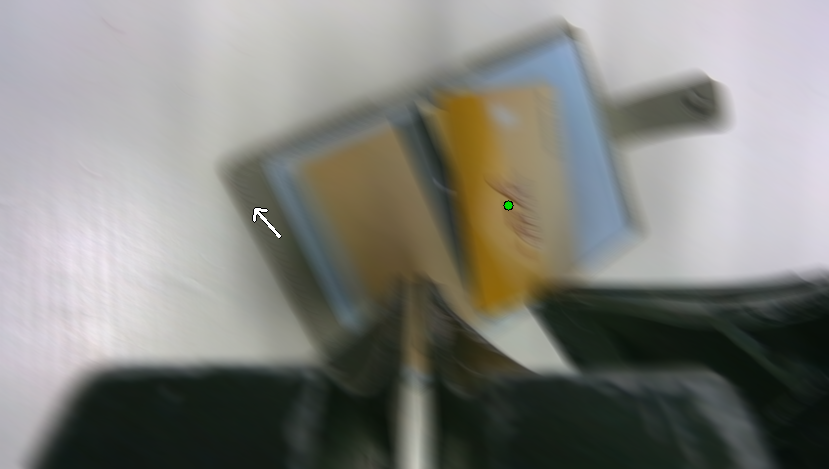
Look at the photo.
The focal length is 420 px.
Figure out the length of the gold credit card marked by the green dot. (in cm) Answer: Roughly 8.4 cm.
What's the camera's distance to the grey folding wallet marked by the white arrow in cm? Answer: Maybe 13.6 cm.
